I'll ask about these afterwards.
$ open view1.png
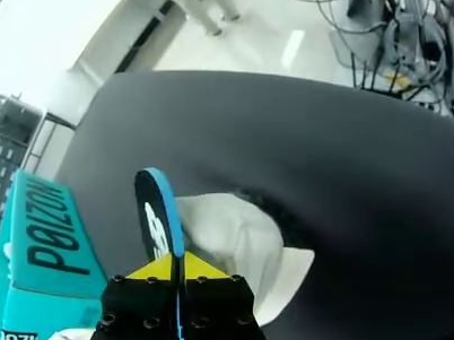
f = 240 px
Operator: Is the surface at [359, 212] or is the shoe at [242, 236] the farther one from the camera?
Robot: The surface at [359, 212].
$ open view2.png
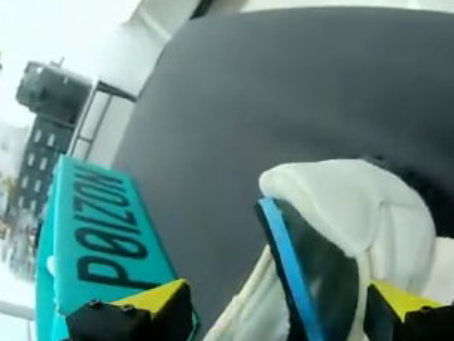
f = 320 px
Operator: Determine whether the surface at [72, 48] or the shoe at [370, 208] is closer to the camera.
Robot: The shoe at [370, 208].
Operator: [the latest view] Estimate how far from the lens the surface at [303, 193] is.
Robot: 9.7cm.
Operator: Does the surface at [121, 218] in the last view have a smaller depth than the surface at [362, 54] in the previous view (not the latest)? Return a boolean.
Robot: True
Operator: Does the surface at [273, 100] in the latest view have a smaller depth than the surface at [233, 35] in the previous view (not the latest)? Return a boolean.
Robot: True
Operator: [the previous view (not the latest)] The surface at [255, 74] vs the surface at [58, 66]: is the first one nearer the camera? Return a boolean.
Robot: True
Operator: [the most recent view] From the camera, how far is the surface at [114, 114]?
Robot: 295.3cm.
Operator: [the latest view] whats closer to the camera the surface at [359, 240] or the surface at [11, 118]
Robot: The surface at [359, 240].
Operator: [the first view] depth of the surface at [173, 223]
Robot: 11.4cm.
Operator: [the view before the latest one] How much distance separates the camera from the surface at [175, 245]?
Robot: 11.1cm.
